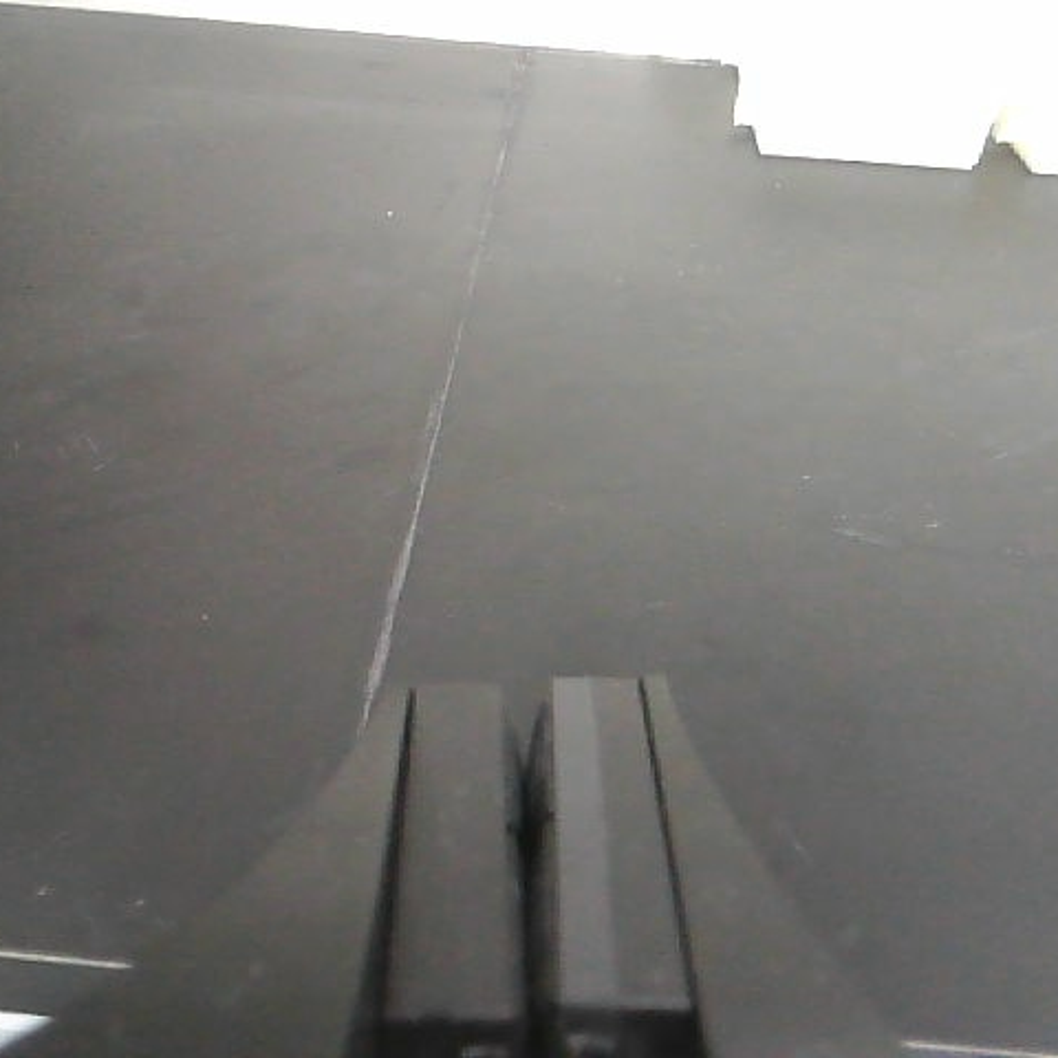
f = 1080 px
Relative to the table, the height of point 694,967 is 16 centimeters.
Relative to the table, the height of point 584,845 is 15 centimeters.
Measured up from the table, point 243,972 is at 16 centimeters.
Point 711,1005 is 16 centimeters above the table.
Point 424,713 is 14 centimeters above the table.
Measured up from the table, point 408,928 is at 15 centimeters.
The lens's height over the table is 22 centimeters.
